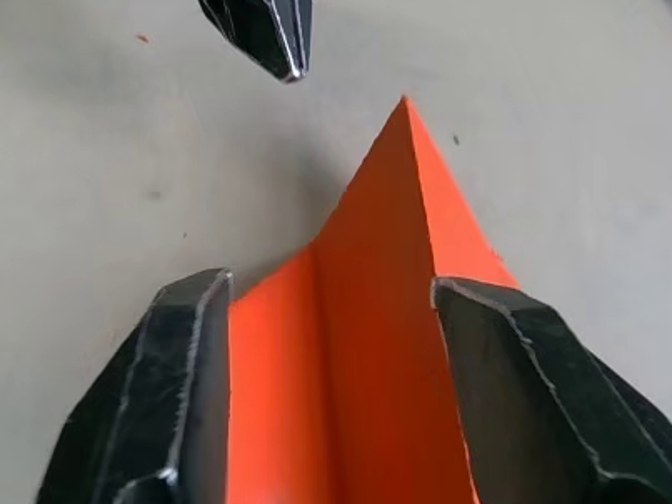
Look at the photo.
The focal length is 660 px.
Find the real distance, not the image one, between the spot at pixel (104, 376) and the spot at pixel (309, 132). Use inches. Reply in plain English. Approximately 6.1 inches.
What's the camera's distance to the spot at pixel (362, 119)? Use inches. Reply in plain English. Estimated at 8.8 inches.
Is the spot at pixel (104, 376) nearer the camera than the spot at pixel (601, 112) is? Yes.
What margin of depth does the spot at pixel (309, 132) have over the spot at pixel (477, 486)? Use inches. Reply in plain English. Roughly 5.0 inches.
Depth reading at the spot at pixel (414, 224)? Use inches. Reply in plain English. Close to 5.7 inches.
